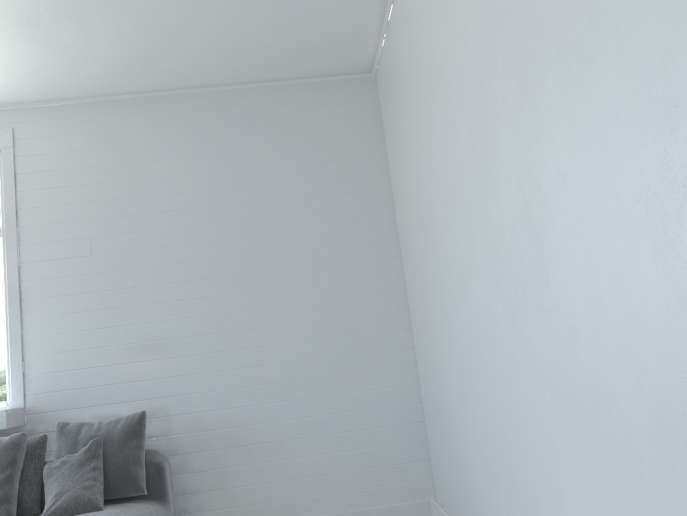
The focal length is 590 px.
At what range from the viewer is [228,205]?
16.1 ft

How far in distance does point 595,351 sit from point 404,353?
303 centimetres

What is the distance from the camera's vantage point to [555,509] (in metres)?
2.26

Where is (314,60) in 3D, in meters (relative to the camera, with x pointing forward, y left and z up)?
(4.81, 0.23, 1.68)

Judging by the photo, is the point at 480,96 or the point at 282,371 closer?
the point at 480,96

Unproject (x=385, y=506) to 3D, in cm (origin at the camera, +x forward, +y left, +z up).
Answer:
(459, -32, -183)

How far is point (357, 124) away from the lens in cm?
509

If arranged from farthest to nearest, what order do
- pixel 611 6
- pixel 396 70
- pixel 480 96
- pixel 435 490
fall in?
pixel 435 490
pixel 396 70
pixel 480 96
pixel 611 6

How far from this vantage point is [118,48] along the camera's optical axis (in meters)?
4.30

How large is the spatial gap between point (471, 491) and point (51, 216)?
379 centimetres

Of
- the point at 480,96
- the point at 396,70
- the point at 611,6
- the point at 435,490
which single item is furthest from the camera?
the point at 435,490

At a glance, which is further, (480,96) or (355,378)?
(355,378)

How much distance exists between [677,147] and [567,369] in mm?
918

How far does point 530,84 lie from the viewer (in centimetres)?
206

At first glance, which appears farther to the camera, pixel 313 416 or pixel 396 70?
pixel 313 416

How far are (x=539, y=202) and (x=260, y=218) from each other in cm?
314

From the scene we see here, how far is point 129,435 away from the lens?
4.13 meters

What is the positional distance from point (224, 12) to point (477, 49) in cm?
218

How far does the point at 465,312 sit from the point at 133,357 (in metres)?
2.78

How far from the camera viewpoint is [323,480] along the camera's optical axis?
4.61 metres

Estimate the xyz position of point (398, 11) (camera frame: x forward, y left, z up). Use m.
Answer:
(3.96, -0.37, 1.71)

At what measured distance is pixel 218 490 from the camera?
4.55m

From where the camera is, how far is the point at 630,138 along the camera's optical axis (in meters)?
1.50
